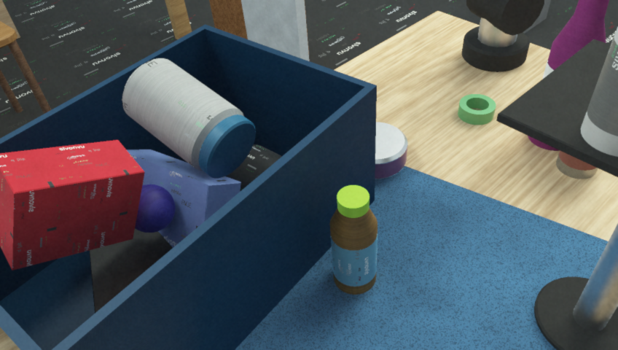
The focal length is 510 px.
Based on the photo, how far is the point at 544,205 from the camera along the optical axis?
61.7 cm

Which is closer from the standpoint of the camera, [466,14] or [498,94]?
[498,94]

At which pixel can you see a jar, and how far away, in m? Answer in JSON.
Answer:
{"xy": [189, 117], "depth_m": 0.477}

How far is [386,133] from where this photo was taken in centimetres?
67.9

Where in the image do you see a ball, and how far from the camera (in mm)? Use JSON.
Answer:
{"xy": [154, 209], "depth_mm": 483}

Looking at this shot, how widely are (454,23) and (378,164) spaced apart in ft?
1.50

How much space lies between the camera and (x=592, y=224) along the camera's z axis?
0.59 meters

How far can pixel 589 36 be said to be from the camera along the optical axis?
58.1 cm

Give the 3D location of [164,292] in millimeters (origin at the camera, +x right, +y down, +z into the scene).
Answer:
(-109, 88, 384)

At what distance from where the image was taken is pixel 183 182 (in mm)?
505

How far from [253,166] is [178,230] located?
0.11 meters

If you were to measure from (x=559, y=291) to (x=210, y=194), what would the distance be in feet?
1.19

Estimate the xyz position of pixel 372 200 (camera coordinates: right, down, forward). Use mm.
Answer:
(79, 32, 636)

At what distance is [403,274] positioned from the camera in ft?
1.82

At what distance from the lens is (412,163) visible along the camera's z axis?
688 millimetres

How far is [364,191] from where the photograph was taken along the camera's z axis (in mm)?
478

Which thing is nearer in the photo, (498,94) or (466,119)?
(466,119)

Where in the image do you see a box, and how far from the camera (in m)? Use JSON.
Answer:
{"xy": [66, 200], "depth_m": 0.412}

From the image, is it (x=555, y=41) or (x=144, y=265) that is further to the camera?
(x=555, y=41)

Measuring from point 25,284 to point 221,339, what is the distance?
0.26 metres
